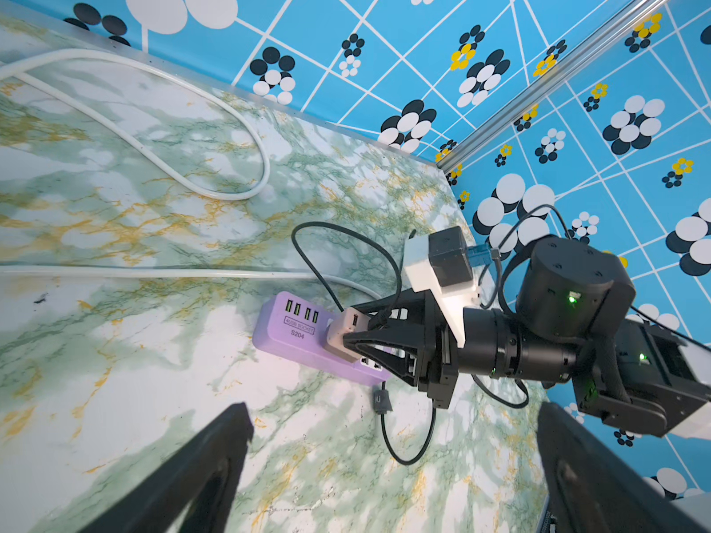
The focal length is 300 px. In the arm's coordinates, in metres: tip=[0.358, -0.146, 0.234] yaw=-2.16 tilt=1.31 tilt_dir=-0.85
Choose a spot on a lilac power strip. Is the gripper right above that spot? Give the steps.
Lilac power strip: at (291, 328)
Where the gripper would land: (172, 486)
Error right in the picture ≈ 0.045 m
Error up in the picture ≈ 0.119 m
Picture right, in the arm's axes = (cos(yaw), sin(yaw)) = (cos(-2.16), sin(-2.16)) = (-0.556, -0.831)
Picture up, in the arm's axes = (-sin(yaw), cos(yaw)) = (0.831, -0.556)
Move = error right · picture right + error up · picture up = 0.045 · (-0.556, -0.831) + 0.119 · (0.831, -0.556) = (0.074, -0.104) m
New position = tip + move = (0.358, -0.146) + (0.074, -0.104) = (0.432, -0.250) m
Length of the move = √(0.074² + (-0.104)²) = 0.128 m
Lined up (within 0.02 m)? 0.128 ≥ 0.02, so no
